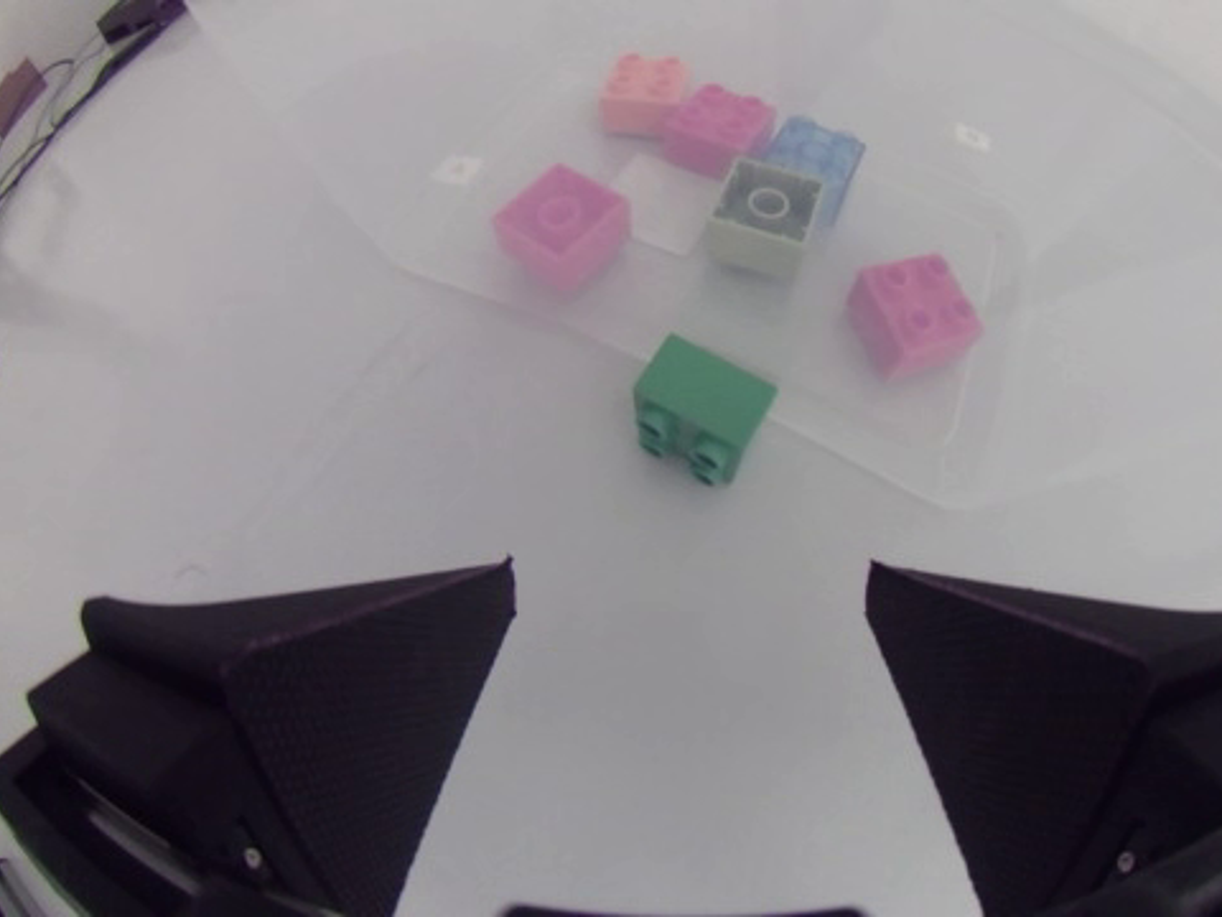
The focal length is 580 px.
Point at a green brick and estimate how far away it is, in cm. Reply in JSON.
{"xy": [701, 406], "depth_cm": 14.2}
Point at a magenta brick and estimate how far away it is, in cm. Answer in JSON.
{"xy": [721, 126], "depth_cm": 19.0}
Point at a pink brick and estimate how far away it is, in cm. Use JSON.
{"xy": [910, 309], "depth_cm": 16.7}
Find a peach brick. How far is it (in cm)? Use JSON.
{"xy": [647, 95], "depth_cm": 19.6}
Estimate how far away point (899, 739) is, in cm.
14.1
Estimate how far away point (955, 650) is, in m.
0.071
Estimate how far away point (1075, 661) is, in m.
0.047
